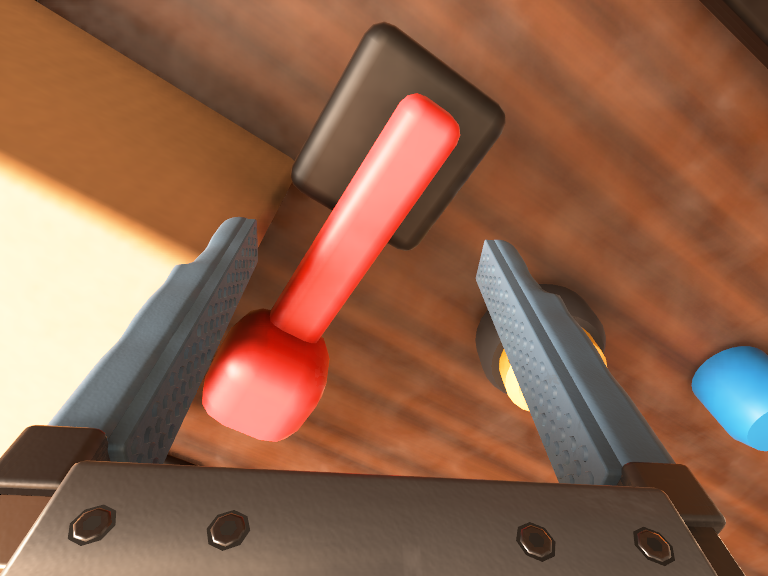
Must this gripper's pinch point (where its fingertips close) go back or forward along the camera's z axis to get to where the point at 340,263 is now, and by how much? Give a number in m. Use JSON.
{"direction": "forward", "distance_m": 0.042}

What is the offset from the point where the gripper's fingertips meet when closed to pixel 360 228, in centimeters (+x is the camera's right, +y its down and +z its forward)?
(-0.5, -1.2, 3.3)

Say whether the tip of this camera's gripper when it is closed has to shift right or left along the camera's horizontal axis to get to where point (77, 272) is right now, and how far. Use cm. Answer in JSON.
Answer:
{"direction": "left", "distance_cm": 10.9}

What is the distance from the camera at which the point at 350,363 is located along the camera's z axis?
42.4 cm

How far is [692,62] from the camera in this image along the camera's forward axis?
303 millimetres

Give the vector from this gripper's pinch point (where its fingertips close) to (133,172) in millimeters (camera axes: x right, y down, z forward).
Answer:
(-100, -34, 24)

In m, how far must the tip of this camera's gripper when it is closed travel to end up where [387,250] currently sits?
0.200

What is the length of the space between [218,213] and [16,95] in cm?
8.9

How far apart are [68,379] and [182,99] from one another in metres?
0.182

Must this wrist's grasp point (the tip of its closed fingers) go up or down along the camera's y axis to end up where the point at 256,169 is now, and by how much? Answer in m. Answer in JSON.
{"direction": "up", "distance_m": 0.056}

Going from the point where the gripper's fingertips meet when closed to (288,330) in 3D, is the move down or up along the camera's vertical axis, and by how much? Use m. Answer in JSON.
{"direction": "down", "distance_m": 0.035}

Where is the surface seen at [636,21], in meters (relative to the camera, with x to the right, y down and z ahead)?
(0.160, -0.169, 0.291)

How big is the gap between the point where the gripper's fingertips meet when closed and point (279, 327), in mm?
82

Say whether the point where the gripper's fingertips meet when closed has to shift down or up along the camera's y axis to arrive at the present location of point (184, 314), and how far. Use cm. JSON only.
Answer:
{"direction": "down", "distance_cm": 2.0}

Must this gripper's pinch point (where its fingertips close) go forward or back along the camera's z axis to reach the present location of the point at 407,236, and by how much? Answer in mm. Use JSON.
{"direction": "forward", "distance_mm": 77}

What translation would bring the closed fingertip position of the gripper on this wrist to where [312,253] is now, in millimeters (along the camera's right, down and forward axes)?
(-28, -2, 44)

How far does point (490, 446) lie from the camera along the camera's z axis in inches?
19.01

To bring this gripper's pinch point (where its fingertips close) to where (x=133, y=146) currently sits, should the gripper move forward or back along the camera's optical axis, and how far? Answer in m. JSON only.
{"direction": "forward", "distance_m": 0.040}

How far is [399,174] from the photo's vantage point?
189 mm

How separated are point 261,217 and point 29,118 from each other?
97 millimetres
